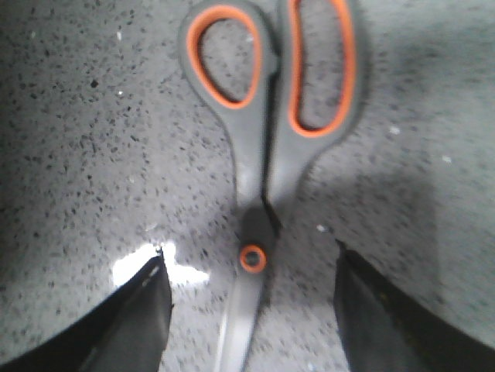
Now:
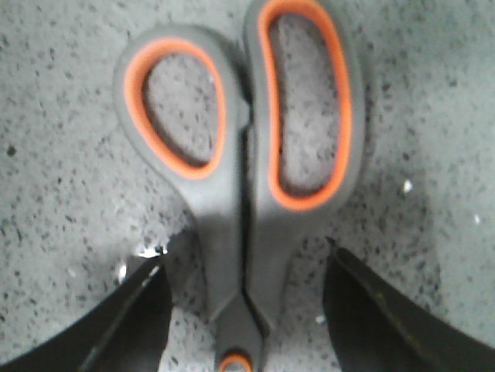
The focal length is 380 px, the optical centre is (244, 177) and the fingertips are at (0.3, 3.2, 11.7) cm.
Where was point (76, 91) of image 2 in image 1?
[148, 43]
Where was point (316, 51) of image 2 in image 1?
[331, 25]
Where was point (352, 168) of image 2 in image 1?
[351, 111]
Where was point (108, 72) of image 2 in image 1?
[173, 30]
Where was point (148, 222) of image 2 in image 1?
[193, 145]
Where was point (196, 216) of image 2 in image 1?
[231, 139]
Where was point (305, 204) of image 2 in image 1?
[314, 134]
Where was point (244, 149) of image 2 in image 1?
[272, 93]
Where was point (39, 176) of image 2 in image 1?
[113, 104]
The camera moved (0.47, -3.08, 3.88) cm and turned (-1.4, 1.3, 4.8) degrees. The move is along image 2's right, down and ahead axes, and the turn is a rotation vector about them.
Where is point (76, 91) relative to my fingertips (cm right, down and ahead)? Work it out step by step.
Same point in image 1: (148, 43)
Lens distortion: small
Corrected for the turn = (148, 43) rotated by (1.4, -1.3, -4.8) degrees = (126, 41)
Shift in x = 126 - 76 = 50 px
Pixels from centre = 126 - 244 = -118 px
Depth = (focal length · move right - pixels from centre · move ahead) / shift = (380 · 0.47 - (-118) · 3.88) / 50 = (178.6 - (-457.84)) / 50 = 636.44 / 50 = 12.7 cm
Right of the camera = (x - centre x) · depth / focal length = (76 - 244) · 12.7 / 380 = -5.6 cm
Down from the camera = (y - centre y) · depth / focal length = (91 - 177) · 12.7 / 380 = -2.9 cm
From the fingertips = (right, down, depth) - fingertips = (-5.6, -2.9, 12.7) - (0.3, 3.2, 11.7) = (-5.9, -6.1, 1.0) cm
Would closing now pinch that exact spot? no
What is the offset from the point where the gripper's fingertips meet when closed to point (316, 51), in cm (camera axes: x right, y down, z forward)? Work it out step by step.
Same point in image 1: (331, 25)
Lens distortion: small
Corrected for the turn = (331, 25) rotated by (1.4, -1.3, -4.8) degrees = (309, 8)
Shift in y = 8 - 51 = -43 px
Pixels from centre = 8 - 177 = -169 px
Depth = (focal length · move down - pixels from centre · move ahead) / shift = (380 · (-3.08) - (-169) · 3.88) / (-43) = (-1170.4 - (-655.72)) / (-43) = -514.68 / (-43) = 12.0 cm
Right of the camera = (x - centre x) · depth / focal length = (316 - 244) · 12.0 / 380 = 2.3 cm
Down from the camera = (y - centre y) · depth / focal length = (51 - 177) · 12.0 / 380 = -4.0 cm
From the fingertips = (right, down, depth) - fingertips = (2.3, -4.0, 12.0) - (0.3, 3.2, 11.7) = (2.0, -7.2, 0.3) cm
Would closing now pinch that exact spot? no
